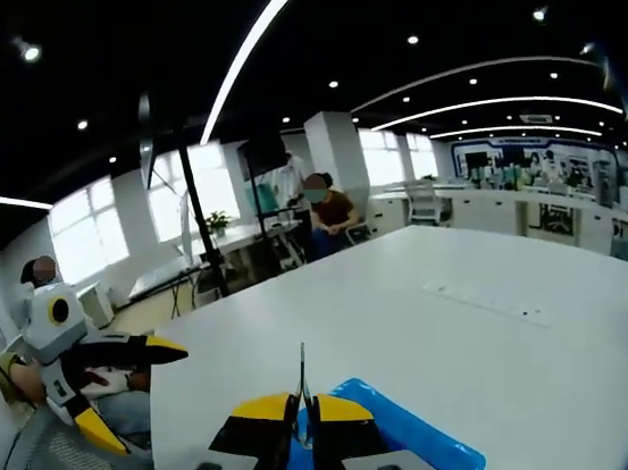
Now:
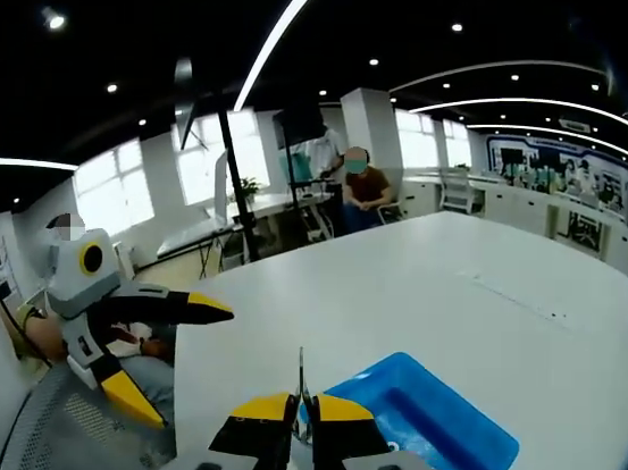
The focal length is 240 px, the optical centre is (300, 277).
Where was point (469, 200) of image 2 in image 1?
[437, 210]
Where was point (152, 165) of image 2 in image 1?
[124, 202]
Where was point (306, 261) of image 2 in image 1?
[274, 293]
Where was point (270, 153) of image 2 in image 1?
[238, 185]
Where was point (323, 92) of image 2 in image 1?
[286, 119]
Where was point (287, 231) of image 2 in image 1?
[259, 261]
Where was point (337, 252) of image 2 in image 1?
[305, 281]
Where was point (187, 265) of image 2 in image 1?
[162, 304]
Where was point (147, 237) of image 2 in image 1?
[122, 277]
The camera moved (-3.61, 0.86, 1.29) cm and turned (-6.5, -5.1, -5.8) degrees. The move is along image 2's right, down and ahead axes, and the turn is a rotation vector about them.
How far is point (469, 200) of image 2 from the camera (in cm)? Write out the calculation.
In image 1: (437, 210)
Lens distortion: too large to triangulate
Depth ≈ 205.9 cm
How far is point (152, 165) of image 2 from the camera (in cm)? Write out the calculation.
In image 1: (124, 202)
Lens distortion: too large to triangulate
Depth ≈ 321.2 cm
